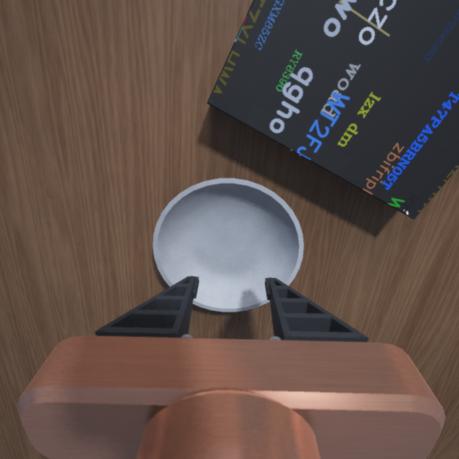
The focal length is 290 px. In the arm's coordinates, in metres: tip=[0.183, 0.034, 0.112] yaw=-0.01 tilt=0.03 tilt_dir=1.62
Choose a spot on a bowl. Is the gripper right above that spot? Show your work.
Bowl: at (228, 243)
Spot straight below the gripper: (232, 250)
Offset right in the image ~ -0.003 m
Offset up in the image ~ 0.006 m
Image right, in the arm's axes = (cos(yaw), sin(yaw)) = (cos(-0.01), sin(-0.01)) = (1.000, -0.010)
Image up, in the arm's axes = (-sin(yaw), cos(yaw)) = (0.010, 1.000)
Move = offset right * image right + offset up * image up = -0.003 * (1.000, -0.010) + 0.006 * (0.010, 1.000) = (-0.003, 0.006) m
New position = tip + move = (0.183, 0.034) + (-0.003, 0.006) = (0.180, 0.040) m
Distance to move = sqrt((-0.003)**2 + 0.006**2) = 0.007 m
Lined up (within 0.02 m)? 0.007 < 0.02, so yes
